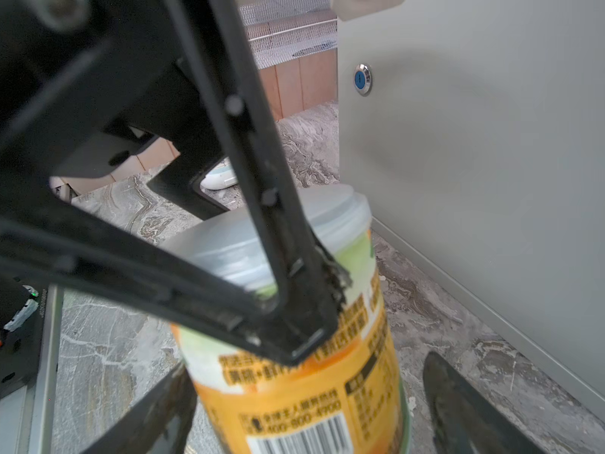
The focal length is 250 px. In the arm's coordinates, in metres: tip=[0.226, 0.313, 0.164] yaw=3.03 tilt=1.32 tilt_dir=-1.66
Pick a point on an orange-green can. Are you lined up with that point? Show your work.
Orange-green can: at (328, 405)
Spot straight below the gripper: (306, 366)
Offset right in the picture ~ 0.008 m
Offset up in the picture ~ -0.018 m
Picture right, in the arm's axes = (cos(yaw), sin(yaw)) = (cos(3.03), sin(3.03)) = (-0.994, 0.111)
Picture up, in the arm's axes = (-sin(yaw), cos(yaw)) = (-0.111, -0.994)
Move = offset right * picture right + offset up * picture up = 0.008 * (-0.994, 0.111) + (-0.018) * (-0.111, -0.994) = (-0.006, 0.019) m
Target = tip + move = (0.226, 0.313) + (-0.006, 0.019) = (0.220, 0.332) m
Length of the move = sqrt((-0.006)**2 + 0.019**2) = 0.01992 m
Lined up (within 0.02 m)? 0.01992 < 0.02, so yes
